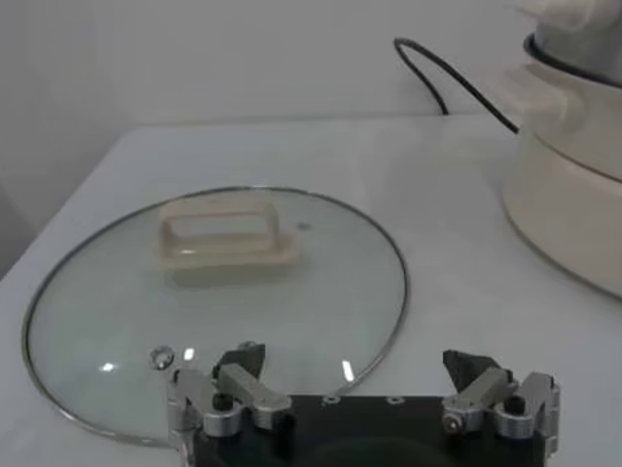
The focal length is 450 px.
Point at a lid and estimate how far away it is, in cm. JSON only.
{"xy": [268, 267], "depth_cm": 35.4}
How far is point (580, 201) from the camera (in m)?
0.311
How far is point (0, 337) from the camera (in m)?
0.302
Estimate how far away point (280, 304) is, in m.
0.320
